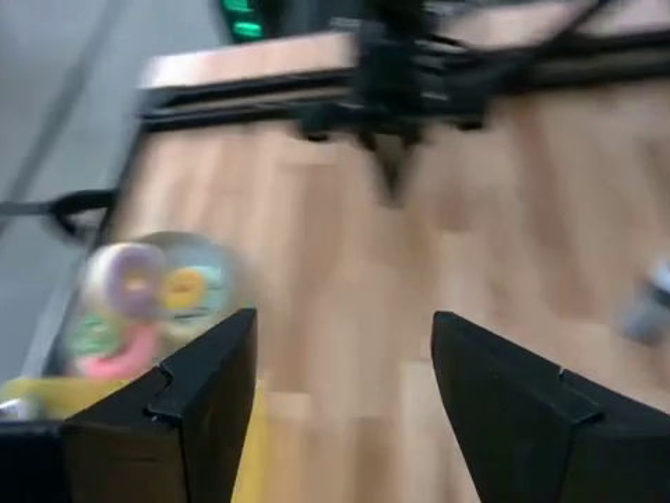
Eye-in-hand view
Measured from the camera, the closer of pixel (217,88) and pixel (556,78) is pixel (556,78).
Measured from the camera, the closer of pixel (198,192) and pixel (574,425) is pixel (574,425).
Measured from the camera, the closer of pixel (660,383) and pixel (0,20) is pixel (660,383).
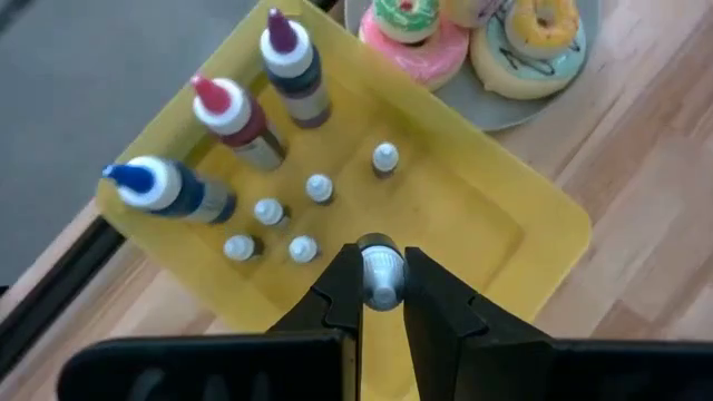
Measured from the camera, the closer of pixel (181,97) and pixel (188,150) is pixel (181,97).
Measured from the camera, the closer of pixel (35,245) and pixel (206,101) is pixel (206,101).
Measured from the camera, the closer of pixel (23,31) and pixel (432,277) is pixel (432,277).
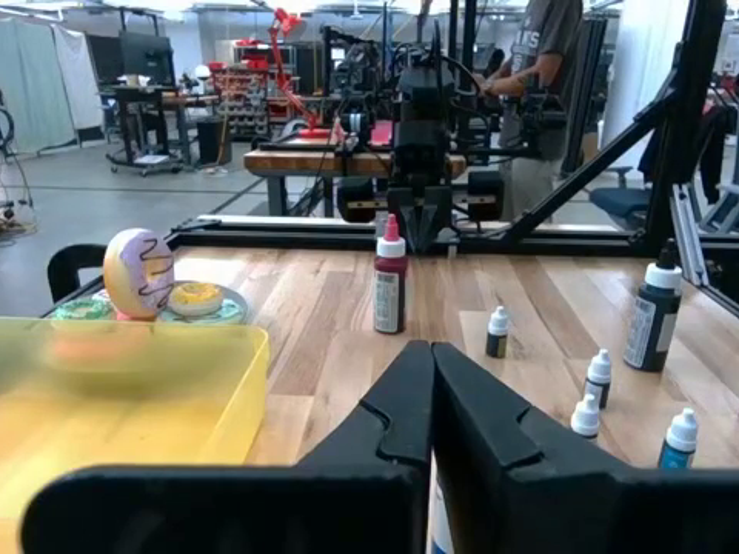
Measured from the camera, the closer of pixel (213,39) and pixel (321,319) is pixel (321,319).
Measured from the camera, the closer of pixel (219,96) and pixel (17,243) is pixel (17,243).
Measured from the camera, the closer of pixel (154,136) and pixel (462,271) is pixel (462,271).
